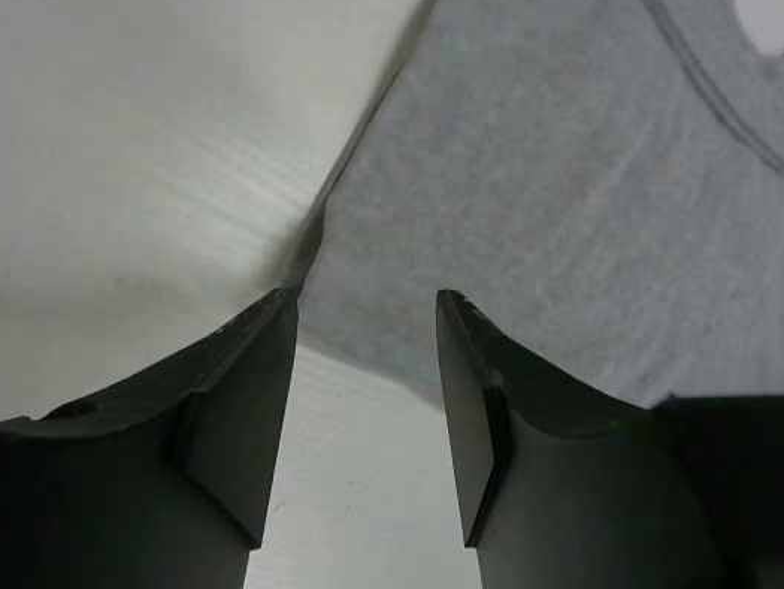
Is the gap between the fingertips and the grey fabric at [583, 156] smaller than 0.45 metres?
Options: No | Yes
Yes

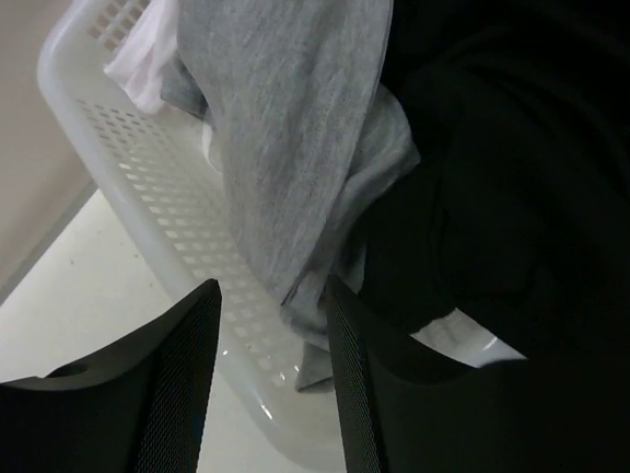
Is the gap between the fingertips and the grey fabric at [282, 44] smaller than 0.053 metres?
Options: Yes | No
No

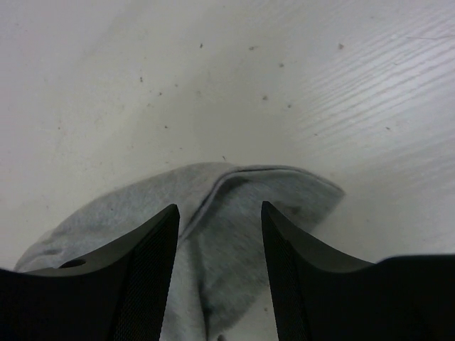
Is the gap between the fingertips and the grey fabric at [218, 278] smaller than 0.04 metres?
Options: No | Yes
No

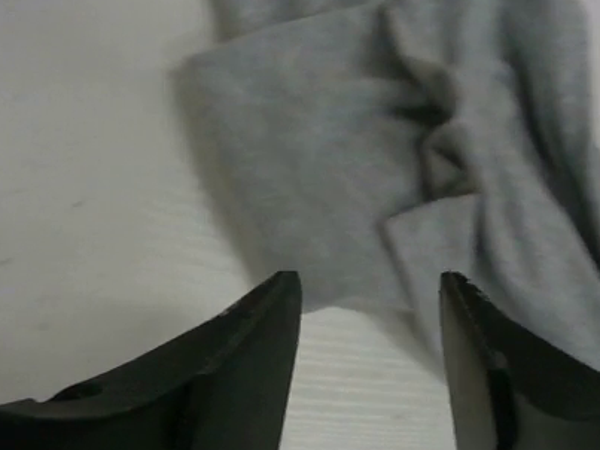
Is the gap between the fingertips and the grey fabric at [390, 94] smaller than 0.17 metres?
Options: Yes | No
Yes

